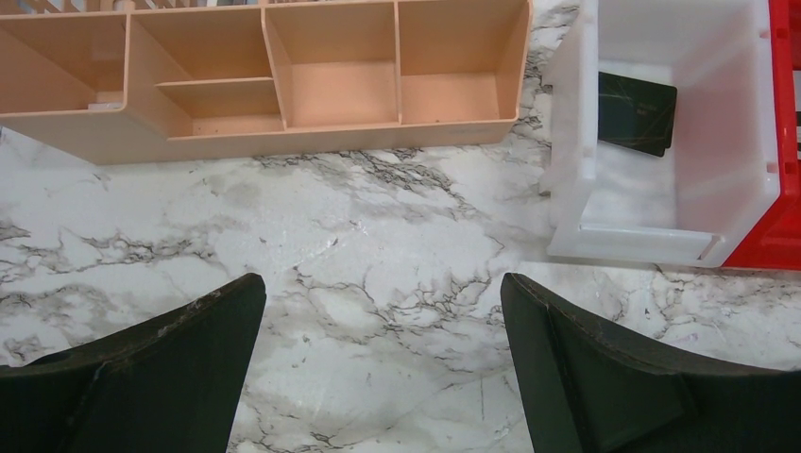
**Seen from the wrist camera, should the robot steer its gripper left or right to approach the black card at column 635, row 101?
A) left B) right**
B

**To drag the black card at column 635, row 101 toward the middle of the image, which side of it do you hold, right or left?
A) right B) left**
B

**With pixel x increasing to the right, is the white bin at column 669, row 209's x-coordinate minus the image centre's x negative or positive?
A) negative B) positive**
B

